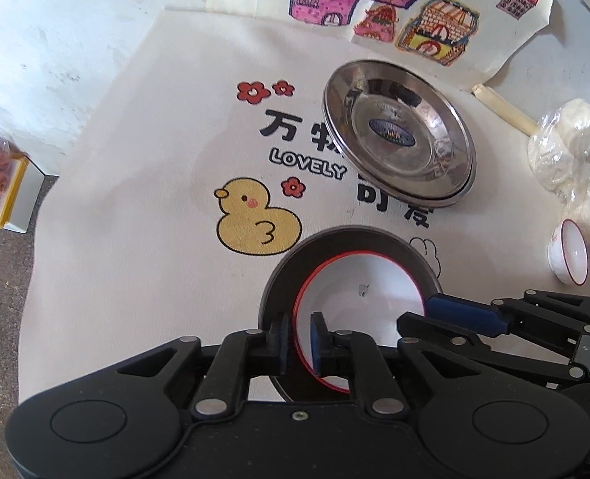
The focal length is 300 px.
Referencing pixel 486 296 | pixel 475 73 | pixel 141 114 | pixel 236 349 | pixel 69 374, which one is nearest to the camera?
pixel 236 349

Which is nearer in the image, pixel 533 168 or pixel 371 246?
pixel 371 246

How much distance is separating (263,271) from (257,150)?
102 millimetres

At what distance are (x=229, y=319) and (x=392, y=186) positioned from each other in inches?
6.23

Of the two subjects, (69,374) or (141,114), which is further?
(141,114)

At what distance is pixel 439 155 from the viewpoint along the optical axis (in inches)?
10.73

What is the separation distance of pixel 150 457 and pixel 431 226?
0.906 ft

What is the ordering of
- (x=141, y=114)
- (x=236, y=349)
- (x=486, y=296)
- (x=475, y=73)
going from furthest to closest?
1. (x=475, y=73)
2. (x=486, y=296)
3. (x=141, y=114)
4. (x=236, y=349)

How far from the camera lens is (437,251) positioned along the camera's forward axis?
10.08 inches

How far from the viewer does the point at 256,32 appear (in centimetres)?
28.6

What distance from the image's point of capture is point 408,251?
0.579 feet

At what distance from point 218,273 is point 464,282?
222mm

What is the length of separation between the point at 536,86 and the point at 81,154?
565 millimetres

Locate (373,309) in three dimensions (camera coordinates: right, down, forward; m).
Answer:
(0.050, 0.044, 0.183)

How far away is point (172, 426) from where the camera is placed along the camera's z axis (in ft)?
0.160

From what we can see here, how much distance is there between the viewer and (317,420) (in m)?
0.054

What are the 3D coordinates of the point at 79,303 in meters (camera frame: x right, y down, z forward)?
(-0.161, 0.046, 0.179)

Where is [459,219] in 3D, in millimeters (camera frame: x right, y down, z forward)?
(166, -21, 272)

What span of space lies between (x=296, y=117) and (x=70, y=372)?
28.9 centimetres

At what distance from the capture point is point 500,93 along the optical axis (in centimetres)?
32.9

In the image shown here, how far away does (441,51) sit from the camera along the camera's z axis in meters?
0.294

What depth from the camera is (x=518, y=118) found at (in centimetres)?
32.7

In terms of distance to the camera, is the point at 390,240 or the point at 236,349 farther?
the point at 390,240
